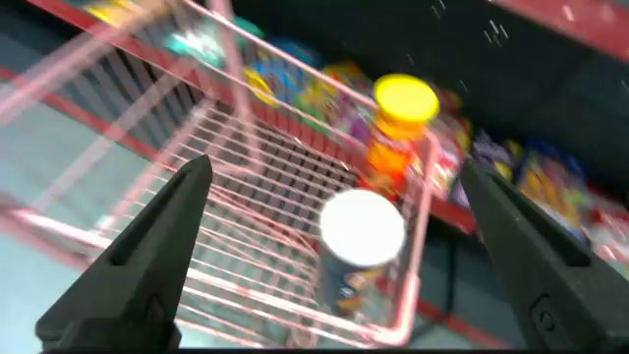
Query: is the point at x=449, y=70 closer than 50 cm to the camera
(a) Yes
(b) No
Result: (b)
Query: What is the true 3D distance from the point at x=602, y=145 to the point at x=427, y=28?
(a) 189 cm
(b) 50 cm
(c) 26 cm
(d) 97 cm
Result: (b)
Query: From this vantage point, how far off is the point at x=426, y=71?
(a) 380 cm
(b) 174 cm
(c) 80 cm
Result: (c)
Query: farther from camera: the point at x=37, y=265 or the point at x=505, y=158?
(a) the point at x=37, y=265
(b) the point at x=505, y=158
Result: (a)
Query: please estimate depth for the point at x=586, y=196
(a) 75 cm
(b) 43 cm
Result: (a)
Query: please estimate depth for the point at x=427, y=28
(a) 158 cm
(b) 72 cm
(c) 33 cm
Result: (b)
